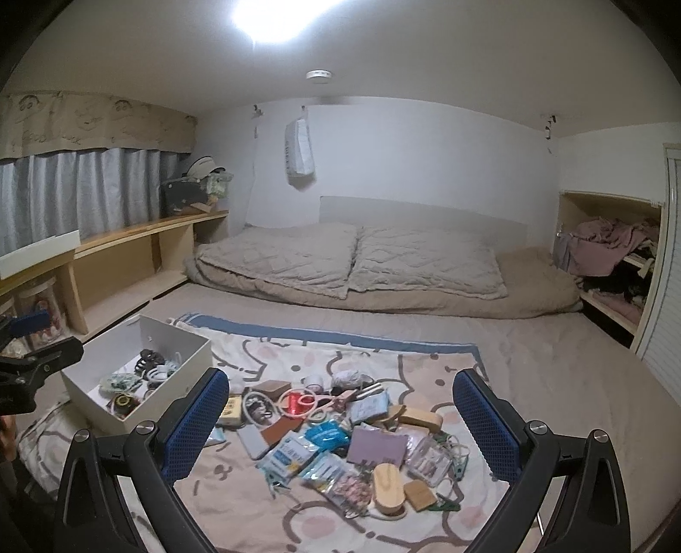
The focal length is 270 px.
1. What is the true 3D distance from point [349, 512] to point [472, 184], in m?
1.419 m
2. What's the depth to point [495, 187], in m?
1.191 m
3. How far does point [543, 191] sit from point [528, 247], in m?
0.351 m
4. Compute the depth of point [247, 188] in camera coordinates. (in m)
1.388 m
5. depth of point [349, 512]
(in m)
0.273 m
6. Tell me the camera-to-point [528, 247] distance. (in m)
1.224 m
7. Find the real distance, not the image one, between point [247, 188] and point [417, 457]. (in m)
1.464 m
